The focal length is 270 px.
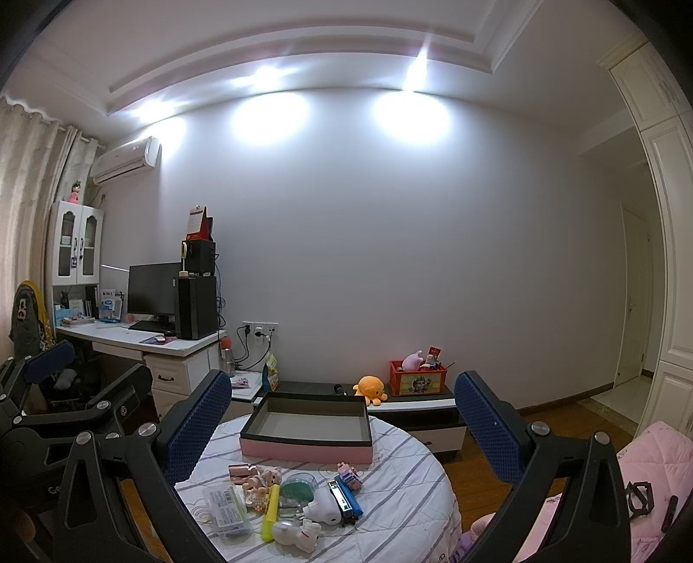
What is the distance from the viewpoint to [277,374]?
5.276 ft

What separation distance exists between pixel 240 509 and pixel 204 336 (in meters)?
1.310

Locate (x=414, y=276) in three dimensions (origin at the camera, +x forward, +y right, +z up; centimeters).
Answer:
(164.2, 46.3, 12.6)

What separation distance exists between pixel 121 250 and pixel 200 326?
123.8 centimetres

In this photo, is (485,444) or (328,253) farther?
(328,253)

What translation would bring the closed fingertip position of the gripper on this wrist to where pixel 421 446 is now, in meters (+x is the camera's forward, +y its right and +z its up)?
(0.392, 0.183, -0.304)

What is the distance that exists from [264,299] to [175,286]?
22.77 inches

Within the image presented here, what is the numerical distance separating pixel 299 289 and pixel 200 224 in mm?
741

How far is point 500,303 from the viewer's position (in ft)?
5.388

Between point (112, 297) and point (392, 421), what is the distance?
2.356m

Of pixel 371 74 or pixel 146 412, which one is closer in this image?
pixel 371 74

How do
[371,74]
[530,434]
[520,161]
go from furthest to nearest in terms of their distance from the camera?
[520,161]
[371,74]
[530,434]

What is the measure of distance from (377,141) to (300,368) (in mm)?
1619

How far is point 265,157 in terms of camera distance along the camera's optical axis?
1.618 meters

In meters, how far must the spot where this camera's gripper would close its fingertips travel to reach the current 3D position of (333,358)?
1.584

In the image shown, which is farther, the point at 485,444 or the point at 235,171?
the point at 235,171

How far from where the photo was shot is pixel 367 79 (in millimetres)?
1482

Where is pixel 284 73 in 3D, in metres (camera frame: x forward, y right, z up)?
(1.384, -0.406, 1.606)

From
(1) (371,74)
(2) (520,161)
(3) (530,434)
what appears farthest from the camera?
(2) (520,161)

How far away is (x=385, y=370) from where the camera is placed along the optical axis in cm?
167.2

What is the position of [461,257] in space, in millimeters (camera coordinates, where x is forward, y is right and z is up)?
(1632, 799, 265)

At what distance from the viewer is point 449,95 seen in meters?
1.532

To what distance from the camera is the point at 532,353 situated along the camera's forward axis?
165.5cm

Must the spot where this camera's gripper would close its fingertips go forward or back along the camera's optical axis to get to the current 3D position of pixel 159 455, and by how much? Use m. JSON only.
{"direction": "back", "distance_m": 0.072}

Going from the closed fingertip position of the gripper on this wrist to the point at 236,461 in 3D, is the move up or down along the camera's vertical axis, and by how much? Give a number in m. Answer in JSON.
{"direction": "down", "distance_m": 0.302}

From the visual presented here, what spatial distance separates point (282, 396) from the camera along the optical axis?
69.5 cm

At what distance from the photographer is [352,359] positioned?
5.485ft
